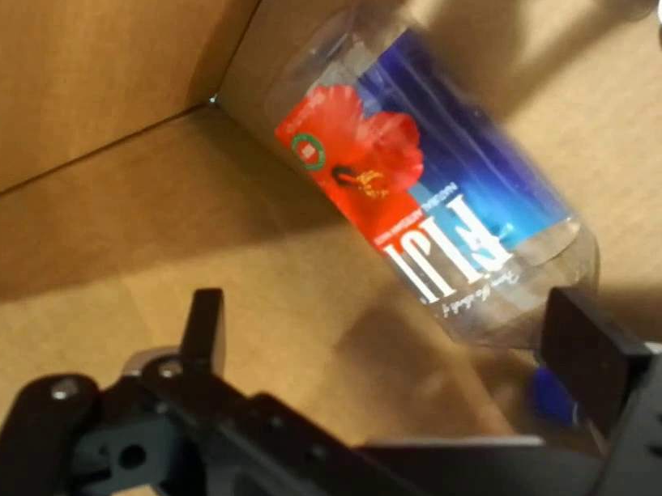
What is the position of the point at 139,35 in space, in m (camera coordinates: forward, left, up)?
(0.203, 0.067, 0.075)

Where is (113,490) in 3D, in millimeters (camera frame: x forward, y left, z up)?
(110, 42, -47)

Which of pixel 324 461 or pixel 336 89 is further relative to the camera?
pixel 336 89

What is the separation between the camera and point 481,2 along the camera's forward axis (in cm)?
23.9

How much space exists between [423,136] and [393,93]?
0.73 inches

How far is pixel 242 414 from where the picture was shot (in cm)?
9.2

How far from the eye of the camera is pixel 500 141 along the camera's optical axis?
23.5cm

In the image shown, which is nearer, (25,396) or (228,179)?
(25,396)

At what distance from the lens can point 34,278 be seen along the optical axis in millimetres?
178

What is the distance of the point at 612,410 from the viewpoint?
0.447ft

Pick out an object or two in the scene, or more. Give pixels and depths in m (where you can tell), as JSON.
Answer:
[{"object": "bright label", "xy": [411, 162], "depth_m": 0.217}, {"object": "clear water bottle", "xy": [432, 192]}, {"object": "blue cap", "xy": [551, 396]}]

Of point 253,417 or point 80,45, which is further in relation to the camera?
point 80,45

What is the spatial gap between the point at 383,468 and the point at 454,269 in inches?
6.06

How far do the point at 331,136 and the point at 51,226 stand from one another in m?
0.104

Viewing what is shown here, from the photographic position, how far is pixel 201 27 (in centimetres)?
23.9

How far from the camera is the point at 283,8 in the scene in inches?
10.59

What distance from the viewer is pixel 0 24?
0.145 m

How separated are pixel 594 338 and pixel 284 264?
0.439ft
